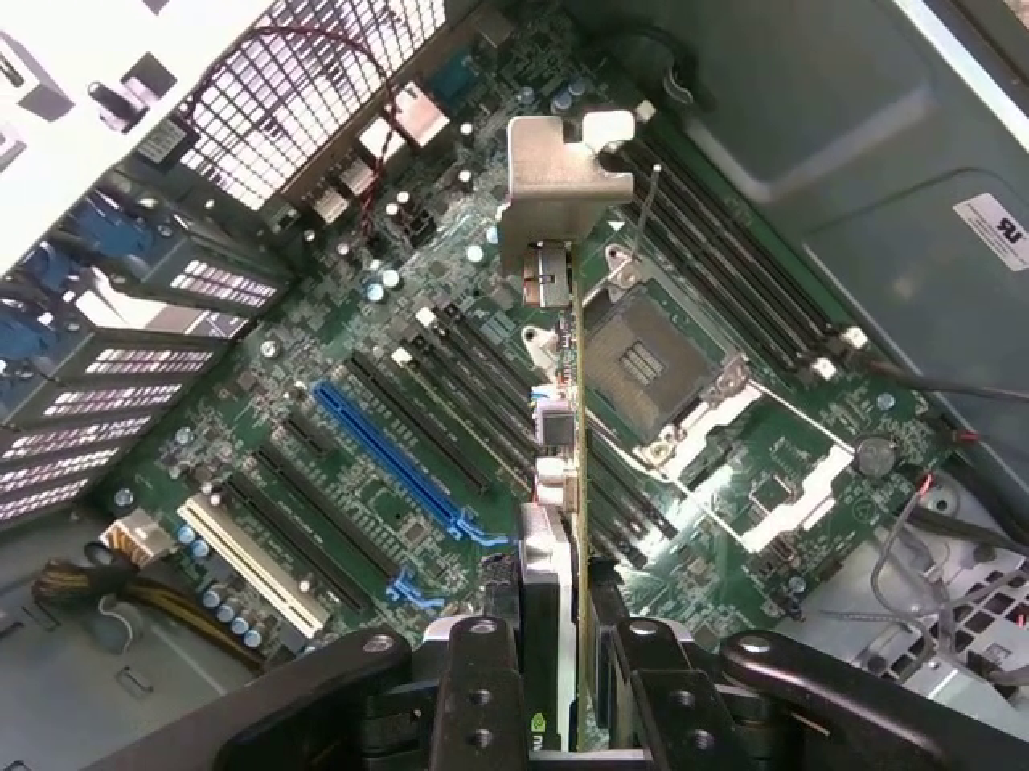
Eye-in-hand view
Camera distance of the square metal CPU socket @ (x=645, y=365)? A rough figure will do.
303 mm
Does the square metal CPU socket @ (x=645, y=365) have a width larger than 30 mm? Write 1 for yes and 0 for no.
1
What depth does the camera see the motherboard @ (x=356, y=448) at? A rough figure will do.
302 mm
